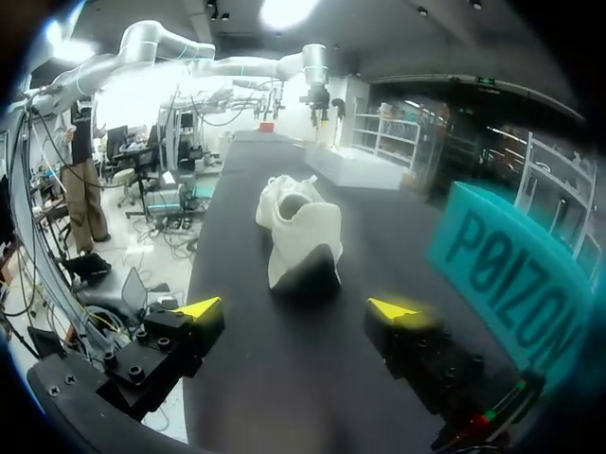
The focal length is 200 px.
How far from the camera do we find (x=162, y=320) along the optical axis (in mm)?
63

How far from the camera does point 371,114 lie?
4.096 meters

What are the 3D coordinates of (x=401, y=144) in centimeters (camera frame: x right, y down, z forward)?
(205.7, -168.5, 331.3)

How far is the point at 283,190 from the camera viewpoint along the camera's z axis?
0.935 ft

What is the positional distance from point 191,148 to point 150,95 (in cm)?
173.1

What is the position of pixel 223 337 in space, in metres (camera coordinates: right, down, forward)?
(-0.076, 0.112, 0.176)

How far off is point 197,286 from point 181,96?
1.984 m

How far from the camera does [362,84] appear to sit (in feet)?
13.913

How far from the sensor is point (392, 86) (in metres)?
3.737

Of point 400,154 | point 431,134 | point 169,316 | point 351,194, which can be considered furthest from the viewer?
point 400,154

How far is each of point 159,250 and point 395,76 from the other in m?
5.429

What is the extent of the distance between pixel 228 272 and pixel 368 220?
0.331 meters

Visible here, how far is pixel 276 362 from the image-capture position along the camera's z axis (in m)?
0.160

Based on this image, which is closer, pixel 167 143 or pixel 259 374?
pixel 259 374

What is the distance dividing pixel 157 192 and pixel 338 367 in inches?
83.80

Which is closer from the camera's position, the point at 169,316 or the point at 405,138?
the point at 169,316

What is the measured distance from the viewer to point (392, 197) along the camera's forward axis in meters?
0.637

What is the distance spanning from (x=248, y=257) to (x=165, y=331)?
23.5 cm

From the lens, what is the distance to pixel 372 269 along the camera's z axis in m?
0.296

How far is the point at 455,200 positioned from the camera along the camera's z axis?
258 mm

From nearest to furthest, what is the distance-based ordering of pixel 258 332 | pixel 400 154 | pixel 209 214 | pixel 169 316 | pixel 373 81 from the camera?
pixel 169 316
pixel 258 332
pixel 209 214
pixel 400 154
pixel 373 81

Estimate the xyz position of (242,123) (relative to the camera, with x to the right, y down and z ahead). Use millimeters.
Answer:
(-1210, -2375, 3925)

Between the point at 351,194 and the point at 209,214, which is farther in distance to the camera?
the point at 351,194
